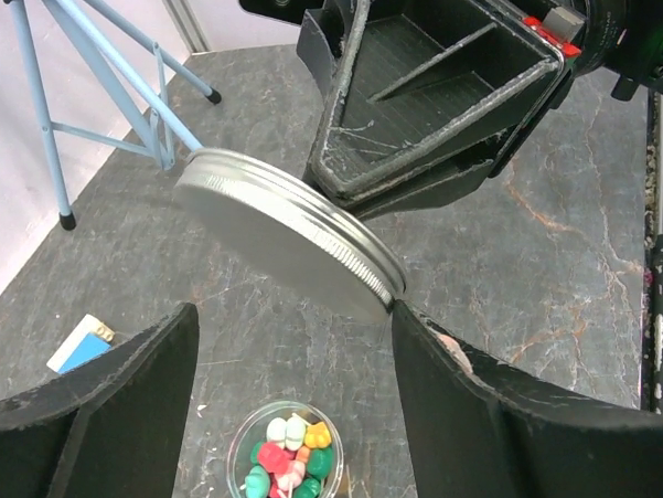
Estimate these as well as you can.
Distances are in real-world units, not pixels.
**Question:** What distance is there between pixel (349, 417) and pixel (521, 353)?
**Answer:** 14.5 centimeters

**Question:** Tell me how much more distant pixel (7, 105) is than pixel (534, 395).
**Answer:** 53.0 centimeters

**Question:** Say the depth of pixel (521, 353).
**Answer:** 38.2 centimeters

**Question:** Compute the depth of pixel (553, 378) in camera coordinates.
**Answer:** 36.4 centimeters

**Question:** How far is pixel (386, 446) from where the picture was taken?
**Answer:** 36.4 centimeters

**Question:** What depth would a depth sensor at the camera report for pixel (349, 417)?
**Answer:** 38.5 centimeters

